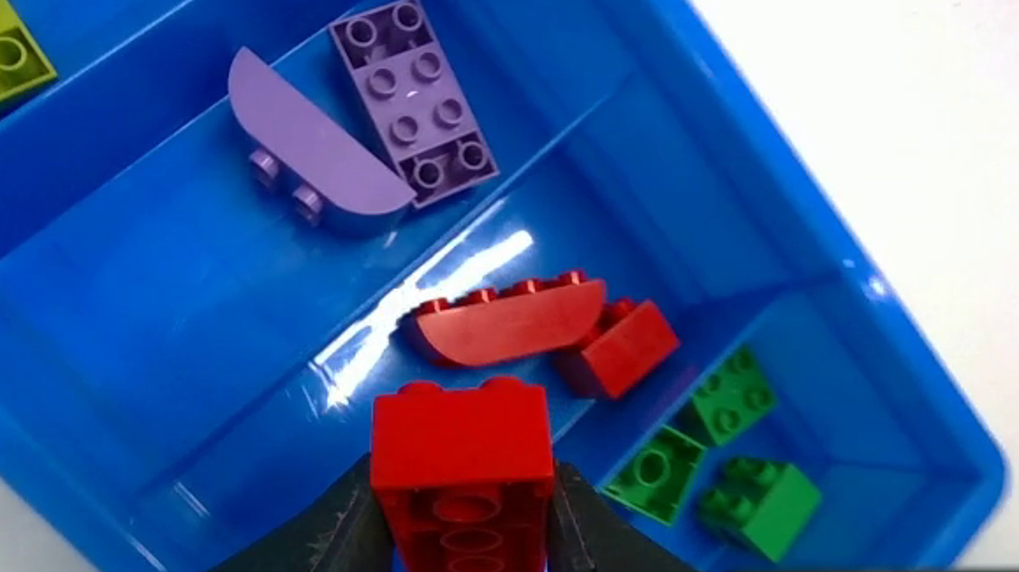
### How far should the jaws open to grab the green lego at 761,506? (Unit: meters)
0.036 m

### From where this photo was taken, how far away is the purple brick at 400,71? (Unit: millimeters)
220 mm

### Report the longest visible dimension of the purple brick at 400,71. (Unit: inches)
2.5 in

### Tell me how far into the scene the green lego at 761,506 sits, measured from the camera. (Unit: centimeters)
24.4 cm

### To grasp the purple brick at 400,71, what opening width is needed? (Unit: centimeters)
3.1 cm

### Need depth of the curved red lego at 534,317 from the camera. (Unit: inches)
8.6 in

